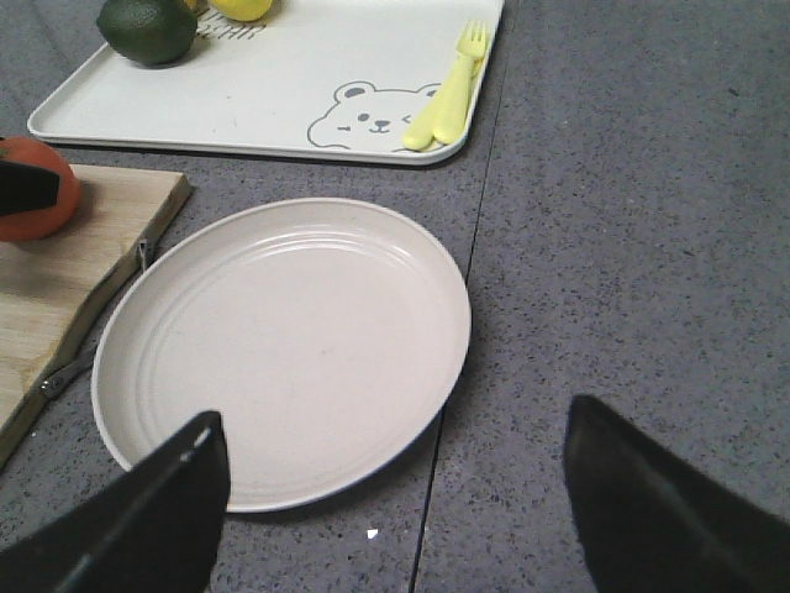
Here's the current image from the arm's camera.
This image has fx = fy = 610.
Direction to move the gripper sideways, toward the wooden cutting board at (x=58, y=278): left.
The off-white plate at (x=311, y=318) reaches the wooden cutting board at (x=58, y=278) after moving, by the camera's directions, 16.1 centimetres left, 2.3 centimetres up and 3.0 centimetres forward.
